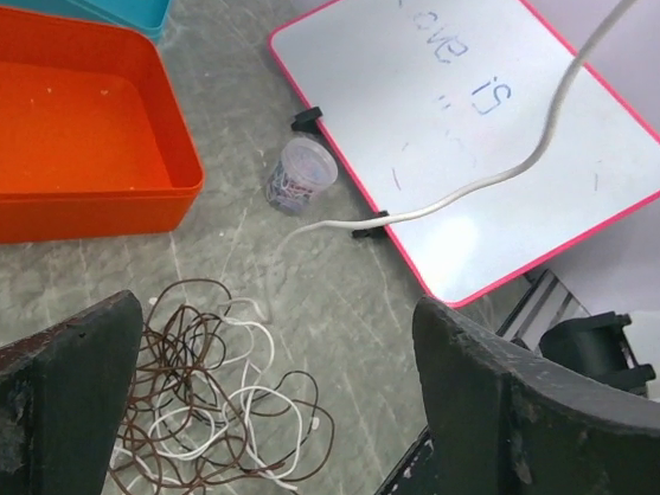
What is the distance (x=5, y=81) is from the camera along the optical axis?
16.24 inches

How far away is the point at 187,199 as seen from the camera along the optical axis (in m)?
0.396

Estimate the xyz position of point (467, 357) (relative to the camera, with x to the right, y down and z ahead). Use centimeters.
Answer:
(2.7, 2.2, 10.5)

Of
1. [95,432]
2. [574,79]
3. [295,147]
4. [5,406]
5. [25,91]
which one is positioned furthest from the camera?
[574,79]

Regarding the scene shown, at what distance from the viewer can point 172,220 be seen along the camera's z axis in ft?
1.364

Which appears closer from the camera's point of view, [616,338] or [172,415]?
[172,415]

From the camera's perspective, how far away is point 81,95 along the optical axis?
1.481ft

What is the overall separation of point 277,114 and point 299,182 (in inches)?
6.15

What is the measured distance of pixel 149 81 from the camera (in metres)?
0.470

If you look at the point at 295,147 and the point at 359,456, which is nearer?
the point at 359,456

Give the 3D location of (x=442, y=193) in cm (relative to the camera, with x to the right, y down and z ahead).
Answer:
(11.9, -5.8, 55.5)

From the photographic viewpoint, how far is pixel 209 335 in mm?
398

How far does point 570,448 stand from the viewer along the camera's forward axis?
0.221ft

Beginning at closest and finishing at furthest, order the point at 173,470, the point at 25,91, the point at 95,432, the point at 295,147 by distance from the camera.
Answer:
the point at 95,432 → the point at 173,470 → the point at 25,91 → the point at 295,147

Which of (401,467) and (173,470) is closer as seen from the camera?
(173,470)

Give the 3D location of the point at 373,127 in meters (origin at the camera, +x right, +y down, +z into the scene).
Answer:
(0.049, -0.138, 0.592)

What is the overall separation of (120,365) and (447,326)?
0.083 meters

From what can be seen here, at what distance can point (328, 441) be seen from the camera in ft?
1.347

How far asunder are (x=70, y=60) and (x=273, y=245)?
0.827 feet

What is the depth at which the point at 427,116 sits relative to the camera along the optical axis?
0.590 m

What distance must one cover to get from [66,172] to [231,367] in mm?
207

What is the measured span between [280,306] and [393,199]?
7.29 inches

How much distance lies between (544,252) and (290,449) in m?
0.314
